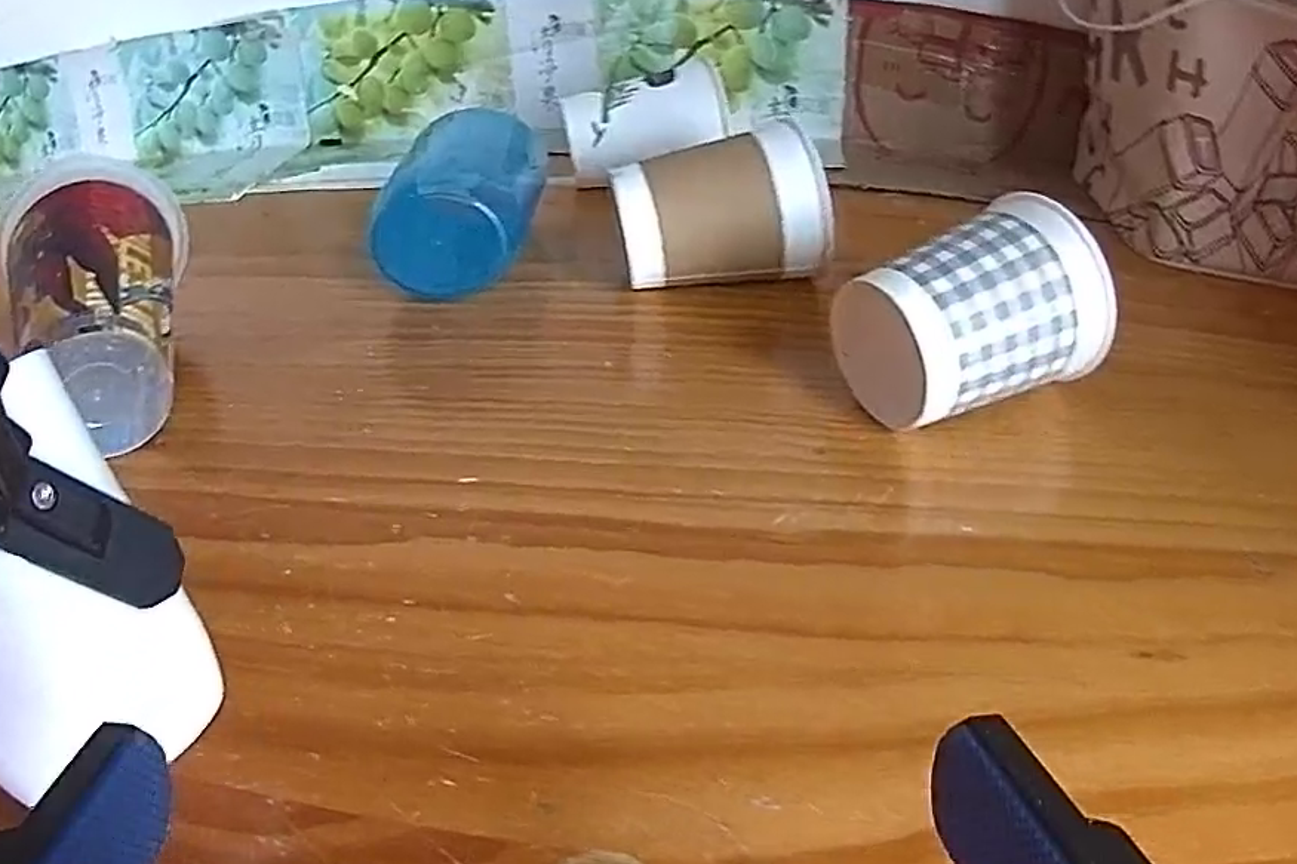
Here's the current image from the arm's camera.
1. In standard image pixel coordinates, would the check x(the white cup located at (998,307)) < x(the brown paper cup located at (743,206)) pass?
No
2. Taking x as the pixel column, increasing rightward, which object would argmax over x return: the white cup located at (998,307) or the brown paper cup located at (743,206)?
The white cup
